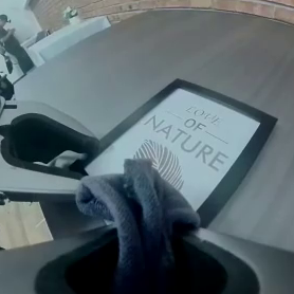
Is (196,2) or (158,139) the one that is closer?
(158,139)

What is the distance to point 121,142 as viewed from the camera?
194 mm

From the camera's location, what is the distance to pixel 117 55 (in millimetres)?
386

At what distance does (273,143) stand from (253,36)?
1.146ft

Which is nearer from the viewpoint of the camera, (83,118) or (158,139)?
(158,139)

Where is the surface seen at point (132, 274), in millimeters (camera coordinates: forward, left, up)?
(73, 8, -69)

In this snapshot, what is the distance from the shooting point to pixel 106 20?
1.042 meters

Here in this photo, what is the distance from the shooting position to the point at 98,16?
1087mm

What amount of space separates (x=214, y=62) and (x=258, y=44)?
0.150 metres

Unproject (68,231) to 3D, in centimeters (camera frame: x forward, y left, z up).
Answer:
(14.7, 8.3, -8.9)

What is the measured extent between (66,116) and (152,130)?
104 millimetres

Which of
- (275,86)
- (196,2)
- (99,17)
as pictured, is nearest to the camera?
(275,86)

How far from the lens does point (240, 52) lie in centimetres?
27.5

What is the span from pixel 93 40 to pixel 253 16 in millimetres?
619

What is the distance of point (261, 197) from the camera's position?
4.89 inches

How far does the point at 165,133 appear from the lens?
0.609ft

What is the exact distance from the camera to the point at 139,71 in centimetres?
30.4

